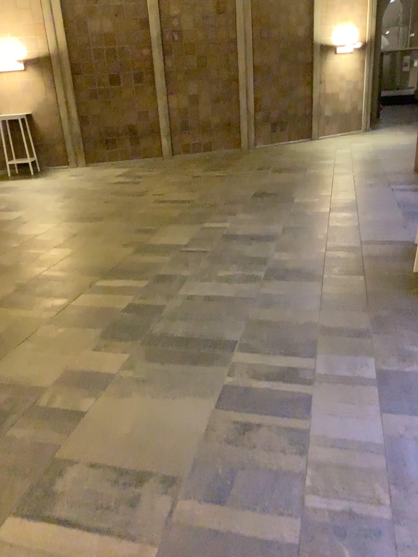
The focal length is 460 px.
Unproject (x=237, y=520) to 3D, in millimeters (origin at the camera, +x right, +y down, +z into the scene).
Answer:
(103, 872, 1630)

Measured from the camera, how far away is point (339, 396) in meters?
2.24

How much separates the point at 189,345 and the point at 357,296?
1284 mm

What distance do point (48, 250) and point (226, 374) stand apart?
9.55 ft

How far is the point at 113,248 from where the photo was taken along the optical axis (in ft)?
15.1

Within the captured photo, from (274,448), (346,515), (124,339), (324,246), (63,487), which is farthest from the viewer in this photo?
(324,246)

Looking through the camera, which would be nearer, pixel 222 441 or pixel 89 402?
pixel 222 441

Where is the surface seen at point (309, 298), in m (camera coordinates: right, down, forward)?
(0.71, 0.18, 3.27)

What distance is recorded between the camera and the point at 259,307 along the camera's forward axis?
3.20 meters

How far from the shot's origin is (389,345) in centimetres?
265

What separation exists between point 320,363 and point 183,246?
91.2 inches

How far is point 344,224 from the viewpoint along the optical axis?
4.82 metres

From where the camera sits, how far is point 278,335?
283 cm

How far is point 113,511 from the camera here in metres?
1.69

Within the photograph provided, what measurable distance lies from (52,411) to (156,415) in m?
0.52

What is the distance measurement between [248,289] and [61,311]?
1.38 meters

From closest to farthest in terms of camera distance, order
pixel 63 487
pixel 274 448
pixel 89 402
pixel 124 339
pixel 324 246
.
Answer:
pixel 63 487
pixel 274 448
pixel 89 402
pixel 124 339
pixel 324 246

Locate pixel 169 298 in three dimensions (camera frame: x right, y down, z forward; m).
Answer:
(-0.28, 0.19, 3.44)

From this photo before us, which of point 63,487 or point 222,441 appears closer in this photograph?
point 63,487

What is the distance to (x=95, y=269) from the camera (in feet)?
13.4

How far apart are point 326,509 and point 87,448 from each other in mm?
1019

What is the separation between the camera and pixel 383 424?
204cm

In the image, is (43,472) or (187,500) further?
(43,472)
